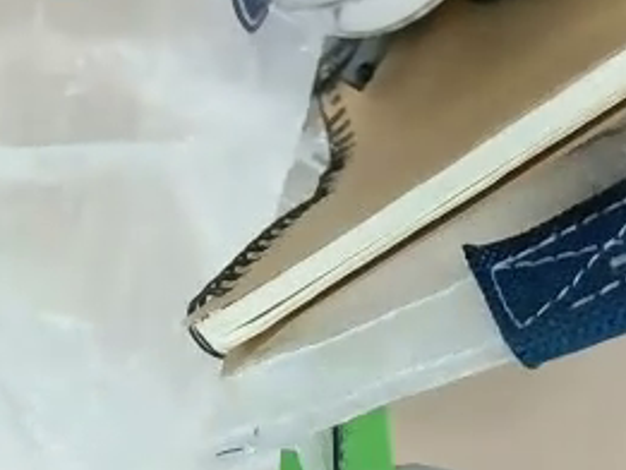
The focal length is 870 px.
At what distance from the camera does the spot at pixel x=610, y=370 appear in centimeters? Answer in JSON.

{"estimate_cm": 36.5}

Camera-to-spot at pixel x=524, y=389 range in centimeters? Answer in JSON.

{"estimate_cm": 37.5}

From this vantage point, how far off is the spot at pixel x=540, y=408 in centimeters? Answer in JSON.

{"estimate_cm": 37.7}

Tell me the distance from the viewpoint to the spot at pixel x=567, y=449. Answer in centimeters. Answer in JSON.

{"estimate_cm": 38.2}

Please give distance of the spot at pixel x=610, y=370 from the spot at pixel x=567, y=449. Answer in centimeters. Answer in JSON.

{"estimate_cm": 4.5}

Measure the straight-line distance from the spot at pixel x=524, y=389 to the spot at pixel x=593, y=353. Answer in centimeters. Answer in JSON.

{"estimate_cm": 3.5}

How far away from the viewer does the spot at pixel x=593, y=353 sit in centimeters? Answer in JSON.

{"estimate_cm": 36.4}

